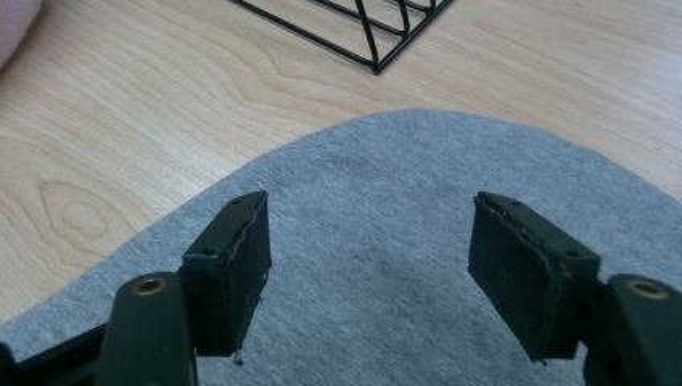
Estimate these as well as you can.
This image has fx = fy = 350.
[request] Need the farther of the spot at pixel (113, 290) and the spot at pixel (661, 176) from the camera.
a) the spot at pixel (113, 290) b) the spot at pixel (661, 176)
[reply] b) the spot at pixel (661, 176)
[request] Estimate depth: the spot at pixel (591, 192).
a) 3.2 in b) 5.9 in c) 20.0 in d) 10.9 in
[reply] b) 5.9 in
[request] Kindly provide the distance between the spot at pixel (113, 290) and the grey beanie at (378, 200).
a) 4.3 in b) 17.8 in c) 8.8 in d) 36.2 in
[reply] a) 4.3 in
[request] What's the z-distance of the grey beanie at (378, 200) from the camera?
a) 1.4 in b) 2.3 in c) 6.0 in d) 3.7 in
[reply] c) 6.0 in
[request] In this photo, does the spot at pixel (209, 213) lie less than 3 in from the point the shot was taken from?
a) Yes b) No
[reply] b) No
